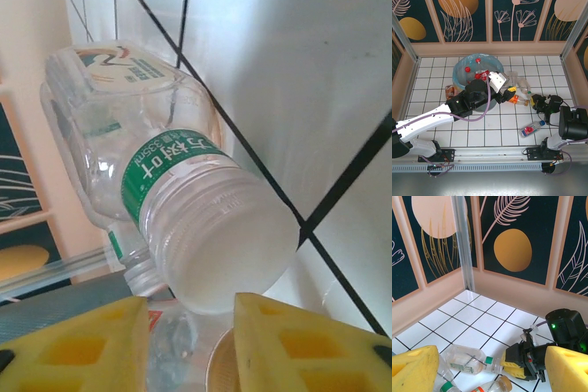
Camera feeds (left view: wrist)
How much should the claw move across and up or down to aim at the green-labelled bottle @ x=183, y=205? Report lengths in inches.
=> 0.1 inches left / 1.0 inches up
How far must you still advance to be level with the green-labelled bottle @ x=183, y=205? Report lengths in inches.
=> 0.6 inches
